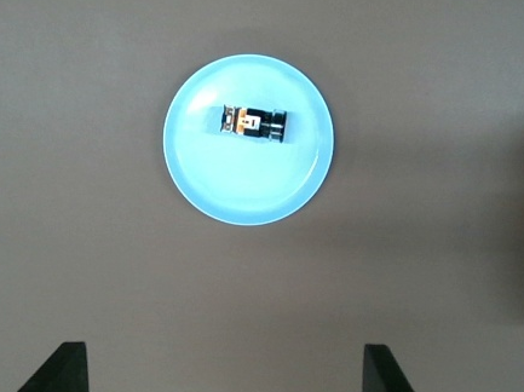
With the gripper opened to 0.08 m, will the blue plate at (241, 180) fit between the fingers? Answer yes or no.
No.
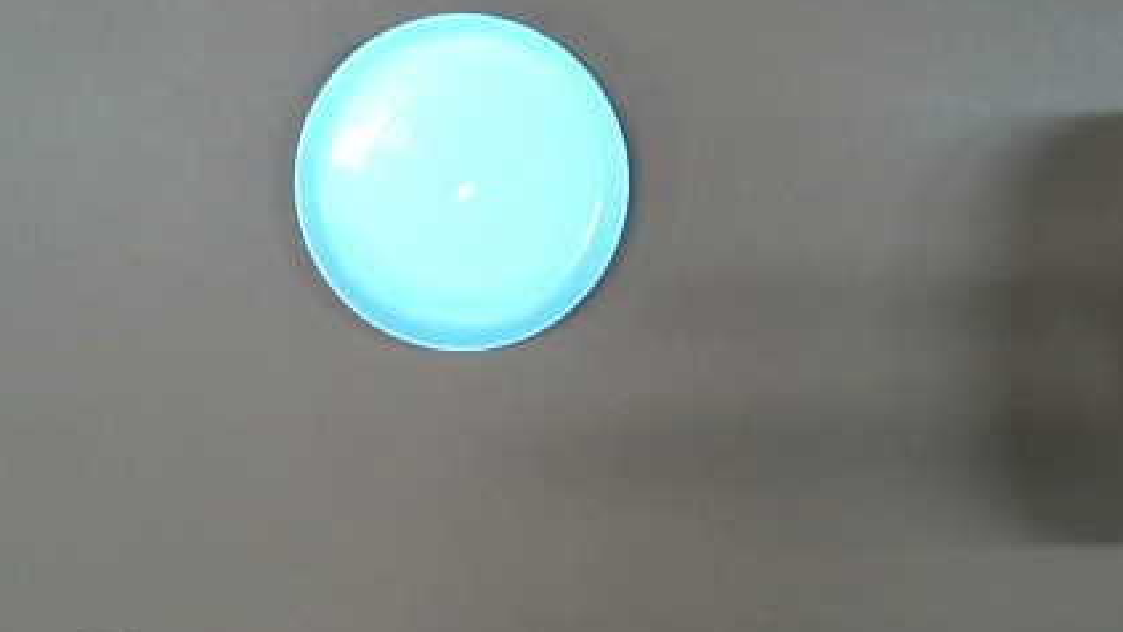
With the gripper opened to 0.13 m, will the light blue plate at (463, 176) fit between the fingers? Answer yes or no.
No.
